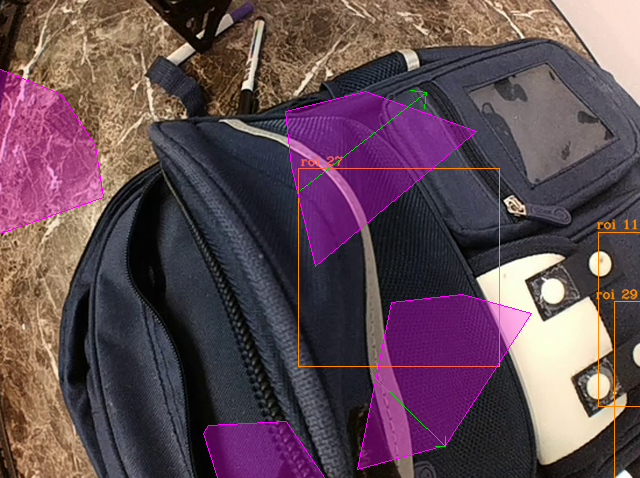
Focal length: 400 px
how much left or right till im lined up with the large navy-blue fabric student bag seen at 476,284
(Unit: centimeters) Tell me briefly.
6.7 cm right, approximately.
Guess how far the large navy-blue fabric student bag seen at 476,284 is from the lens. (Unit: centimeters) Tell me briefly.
Approximately 18.6 cm.
